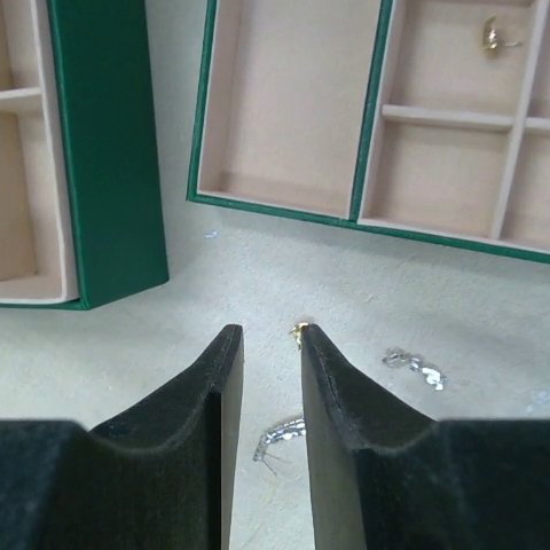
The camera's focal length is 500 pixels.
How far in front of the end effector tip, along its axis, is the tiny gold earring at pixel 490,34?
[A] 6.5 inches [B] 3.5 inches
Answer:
[B] 3.5 inches
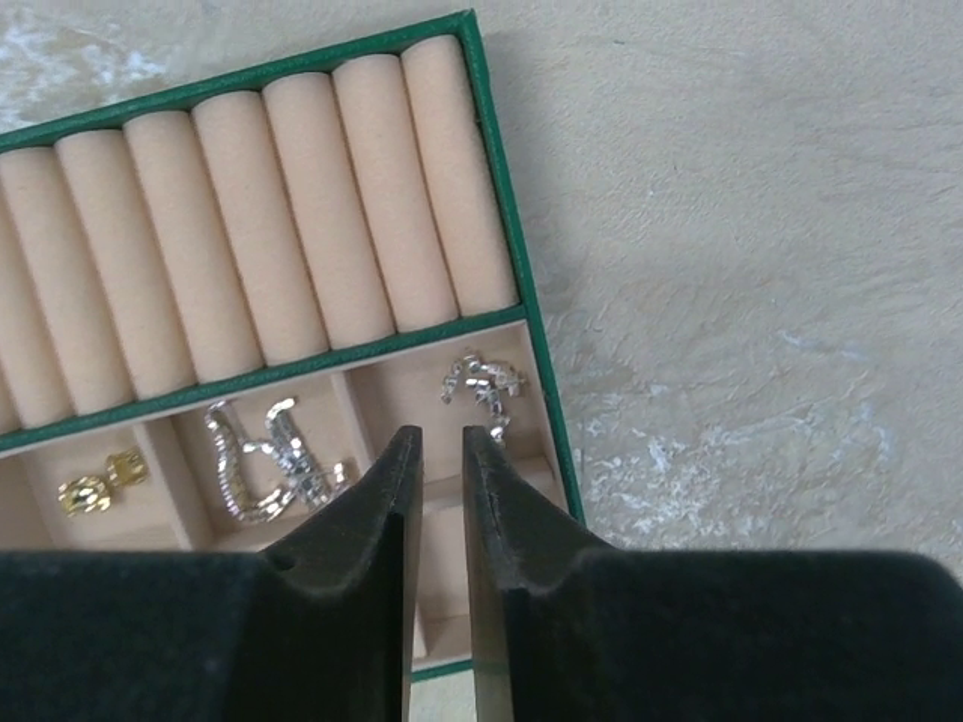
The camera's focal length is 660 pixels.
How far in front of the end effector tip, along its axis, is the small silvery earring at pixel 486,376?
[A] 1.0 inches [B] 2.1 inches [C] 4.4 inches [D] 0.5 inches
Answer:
[A] 1.0 inches
